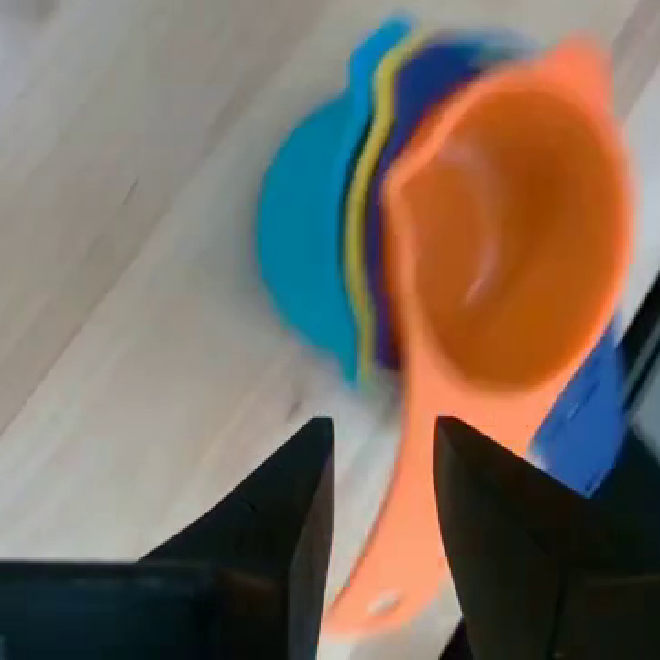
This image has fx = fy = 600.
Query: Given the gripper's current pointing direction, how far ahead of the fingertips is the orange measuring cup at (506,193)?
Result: Around 59 mm to go.
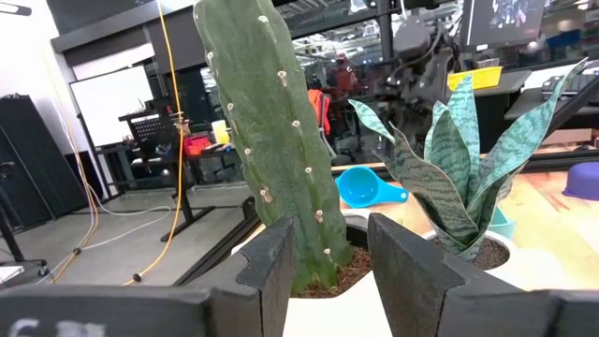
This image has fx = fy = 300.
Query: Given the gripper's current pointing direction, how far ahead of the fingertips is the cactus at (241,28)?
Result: Around 98 mm to go.
